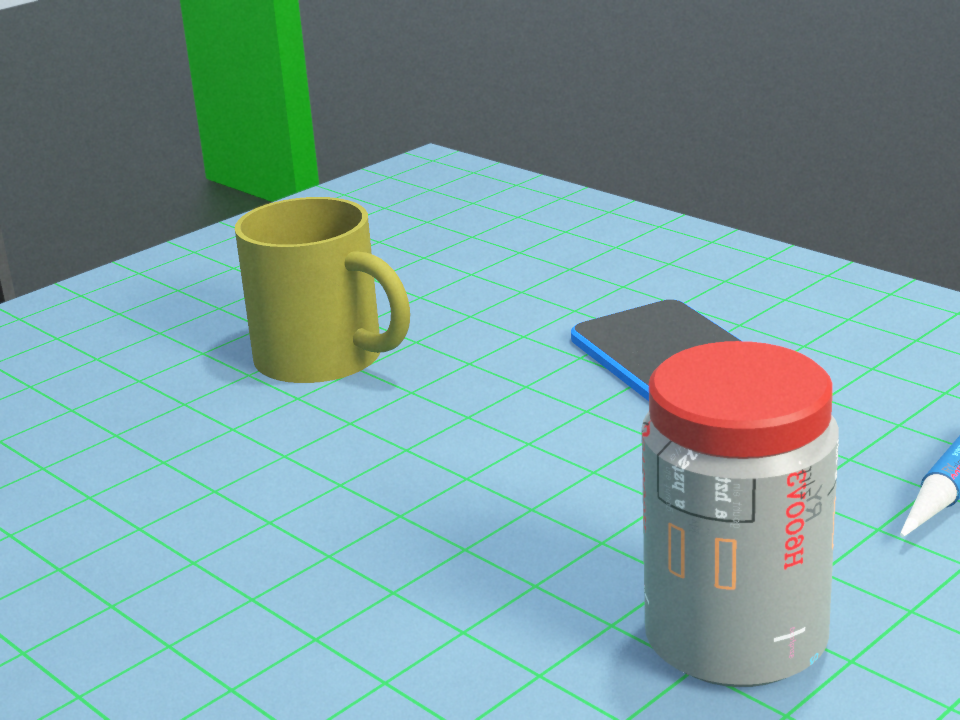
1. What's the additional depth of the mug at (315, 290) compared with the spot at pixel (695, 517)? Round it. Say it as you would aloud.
Ten inches.
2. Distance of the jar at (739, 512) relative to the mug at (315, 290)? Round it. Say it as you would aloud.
Thirteen inches.
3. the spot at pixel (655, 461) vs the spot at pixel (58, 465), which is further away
The spot at pixel (58, 465).
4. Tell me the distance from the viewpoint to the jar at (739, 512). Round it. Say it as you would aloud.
Twenty-one inches.
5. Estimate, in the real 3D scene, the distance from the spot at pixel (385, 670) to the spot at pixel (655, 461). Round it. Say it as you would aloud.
Five inches.
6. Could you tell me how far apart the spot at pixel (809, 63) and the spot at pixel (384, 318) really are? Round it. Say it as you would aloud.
One hundred forty-six inches.
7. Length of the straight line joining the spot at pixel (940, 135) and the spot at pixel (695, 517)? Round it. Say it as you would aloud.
One hundred thirty-six inches.
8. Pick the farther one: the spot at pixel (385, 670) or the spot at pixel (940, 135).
The spot at pixel (940, 135).
